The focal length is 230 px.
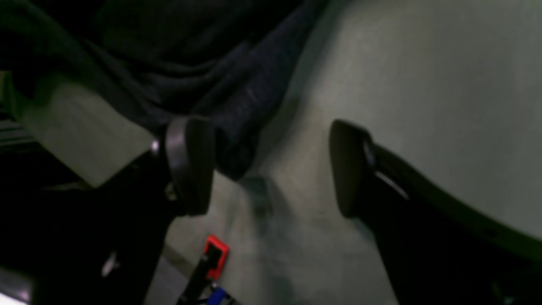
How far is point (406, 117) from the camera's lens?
104mm

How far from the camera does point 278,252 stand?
0.150 meters

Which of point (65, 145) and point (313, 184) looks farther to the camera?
point (65, 145)

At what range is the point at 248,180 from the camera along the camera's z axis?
0.150 metres

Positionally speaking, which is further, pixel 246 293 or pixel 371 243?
pixel 246 293

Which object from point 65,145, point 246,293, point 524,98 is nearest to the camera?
point 524,98

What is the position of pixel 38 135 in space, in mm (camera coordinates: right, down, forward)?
(-293, -22, 288)

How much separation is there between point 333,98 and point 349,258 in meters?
0.088

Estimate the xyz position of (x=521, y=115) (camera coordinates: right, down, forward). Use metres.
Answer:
(0.095, -0.014, 0.086)

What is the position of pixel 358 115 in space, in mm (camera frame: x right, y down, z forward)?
(42, -18, 113)

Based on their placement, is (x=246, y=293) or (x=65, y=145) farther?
(x=65, y=145)

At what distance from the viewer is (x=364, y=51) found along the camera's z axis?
106mm

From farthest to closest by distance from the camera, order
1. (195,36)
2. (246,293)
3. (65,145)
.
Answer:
(65,145) > (246,293) > (195,36)

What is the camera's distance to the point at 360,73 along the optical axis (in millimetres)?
109

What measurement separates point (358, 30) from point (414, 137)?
0.055 metres

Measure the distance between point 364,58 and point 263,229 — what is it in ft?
0.377

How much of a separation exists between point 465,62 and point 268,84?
0.267 feet

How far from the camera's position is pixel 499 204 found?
0.095 metres

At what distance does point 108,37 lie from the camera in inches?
5.99

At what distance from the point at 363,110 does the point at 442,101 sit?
31 mm

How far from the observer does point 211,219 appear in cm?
17.2

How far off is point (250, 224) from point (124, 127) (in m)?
0.142

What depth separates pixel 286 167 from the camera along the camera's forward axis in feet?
0.446
